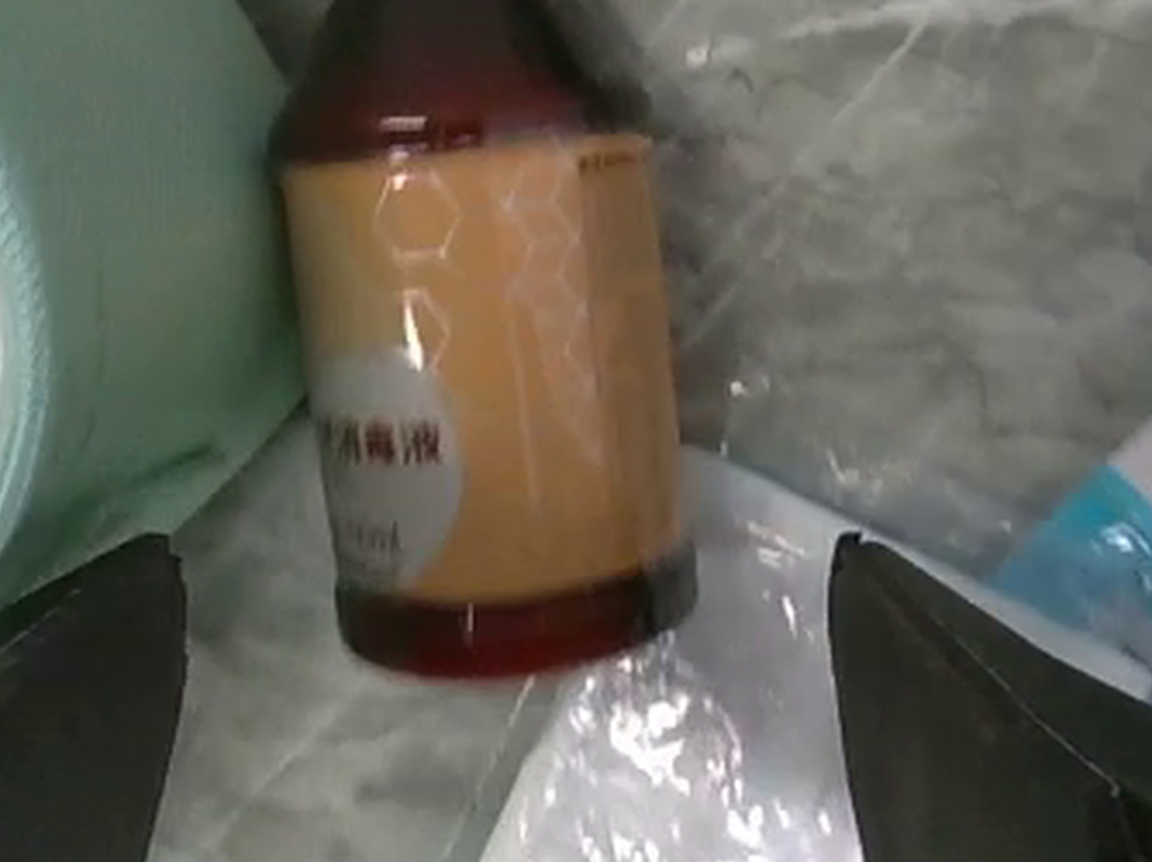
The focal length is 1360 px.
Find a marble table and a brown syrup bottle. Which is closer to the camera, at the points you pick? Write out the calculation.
Marble table: at (1081, 32), depth ≈ 16.5 cm
Brown syrup bottle: at (477, 274), depth ≈ 14.2 cm
Comparison: 14.2 < 16.5
Closer to the camera: brown syrup bottle
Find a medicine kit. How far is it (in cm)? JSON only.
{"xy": [132, 101], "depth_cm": 13.1}
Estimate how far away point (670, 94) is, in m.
0.176
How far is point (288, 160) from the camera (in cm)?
14.5
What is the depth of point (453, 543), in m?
0.146
